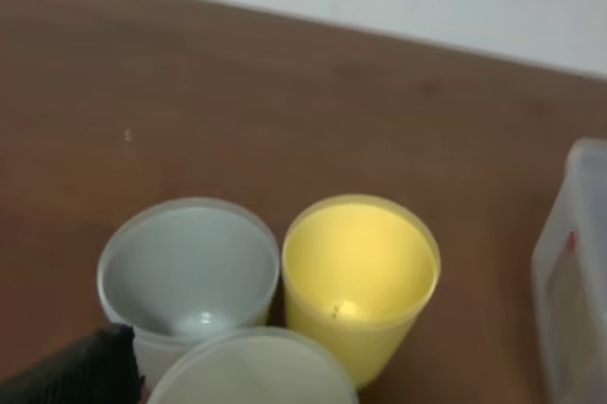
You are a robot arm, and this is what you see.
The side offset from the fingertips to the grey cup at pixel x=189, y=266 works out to 103 millimeters to the left.
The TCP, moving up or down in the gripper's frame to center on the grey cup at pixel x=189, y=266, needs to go 104 millimeters down.
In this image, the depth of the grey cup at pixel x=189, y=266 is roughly 285 millimeters.
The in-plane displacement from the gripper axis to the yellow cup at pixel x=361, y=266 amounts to 11 millimeters to the left and 118 millimeters down.
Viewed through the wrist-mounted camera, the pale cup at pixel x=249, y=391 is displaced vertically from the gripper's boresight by 115 millimeters down.
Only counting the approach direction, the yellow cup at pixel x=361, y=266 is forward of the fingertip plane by 179 millimeters.
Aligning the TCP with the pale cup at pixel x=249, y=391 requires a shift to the left.
